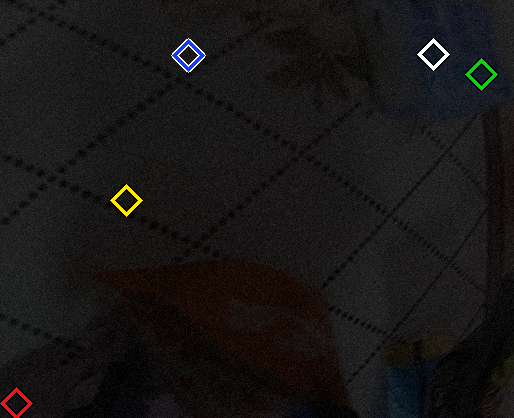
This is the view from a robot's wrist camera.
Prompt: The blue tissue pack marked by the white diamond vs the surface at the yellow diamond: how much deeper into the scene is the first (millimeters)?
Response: 31 mm

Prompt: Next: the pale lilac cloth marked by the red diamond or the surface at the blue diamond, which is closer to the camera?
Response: the pale lilac cloth marked by the red diamond

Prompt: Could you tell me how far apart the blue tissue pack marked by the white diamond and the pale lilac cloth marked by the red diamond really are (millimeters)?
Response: 234 mm

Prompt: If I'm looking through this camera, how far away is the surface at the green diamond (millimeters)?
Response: 191 mm

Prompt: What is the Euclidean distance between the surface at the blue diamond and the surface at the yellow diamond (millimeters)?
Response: 63 mm

